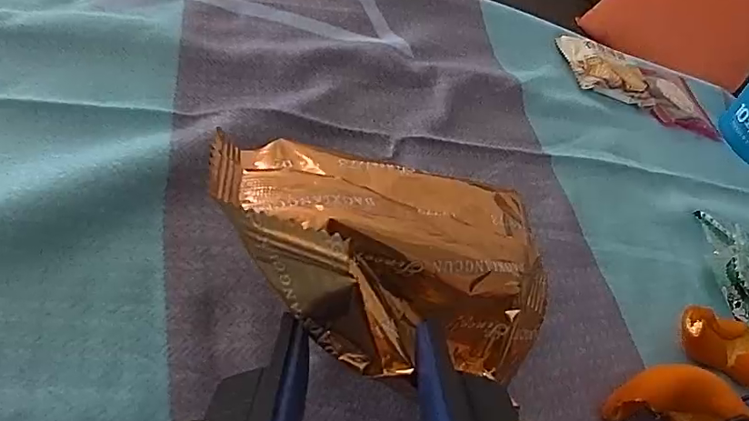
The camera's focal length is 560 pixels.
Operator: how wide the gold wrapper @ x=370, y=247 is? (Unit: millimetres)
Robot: 51 mm
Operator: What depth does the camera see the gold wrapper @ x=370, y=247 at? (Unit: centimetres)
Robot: 12.2 cm
